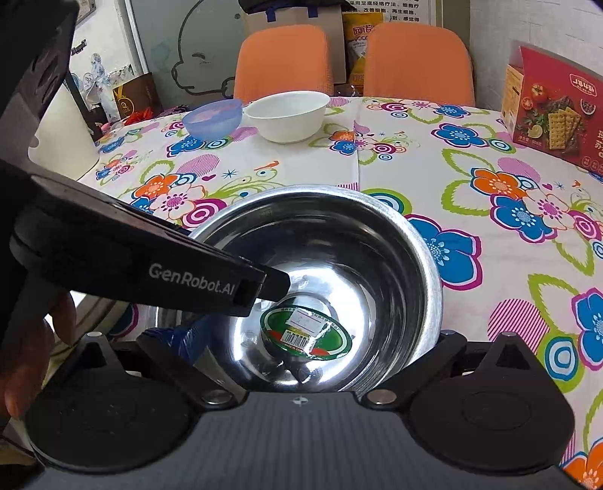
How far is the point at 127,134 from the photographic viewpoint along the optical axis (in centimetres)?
53.6

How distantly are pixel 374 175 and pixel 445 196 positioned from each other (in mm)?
77

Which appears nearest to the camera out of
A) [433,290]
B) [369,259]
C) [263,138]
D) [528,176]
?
[433,290]

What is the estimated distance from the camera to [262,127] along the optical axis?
1.103 ft

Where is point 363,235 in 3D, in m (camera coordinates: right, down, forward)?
(0.032, -0.006, 0.146)

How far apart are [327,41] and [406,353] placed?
94.9 cm

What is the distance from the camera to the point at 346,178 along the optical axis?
0.285m

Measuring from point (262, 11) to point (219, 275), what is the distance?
4.285 feet

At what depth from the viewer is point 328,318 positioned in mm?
148

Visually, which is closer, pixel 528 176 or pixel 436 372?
pixel 436 372

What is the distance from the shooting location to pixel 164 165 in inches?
14.80

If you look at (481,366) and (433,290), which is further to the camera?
(433,290)

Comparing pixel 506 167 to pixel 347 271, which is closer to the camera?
pixel 347 271

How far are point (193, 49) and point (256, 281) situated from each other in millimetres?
1761

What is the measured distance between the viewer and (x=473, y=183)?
0.258m

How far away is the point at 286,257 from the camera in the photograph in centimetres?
16.9

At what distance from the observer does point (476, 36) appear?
0.784m

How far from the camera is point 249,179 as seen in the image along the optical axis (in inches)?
12.05

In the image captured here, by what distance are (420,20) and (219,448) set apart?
149.6 cm

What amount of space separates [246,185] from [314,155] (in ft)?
0.299

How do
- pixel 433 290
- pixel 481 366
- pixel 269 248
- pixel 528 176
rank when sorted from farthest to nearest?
pixel 528 176 > pixel 269 248 > pixel 433 290 > pixel 481 366

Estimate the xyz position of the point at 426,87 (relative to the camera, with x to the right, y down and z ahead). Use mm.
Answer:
(397, -513, 739)

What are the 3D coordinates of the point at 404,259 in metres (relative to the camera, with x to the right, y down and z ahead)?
(0.048, 0.006, 0.126)
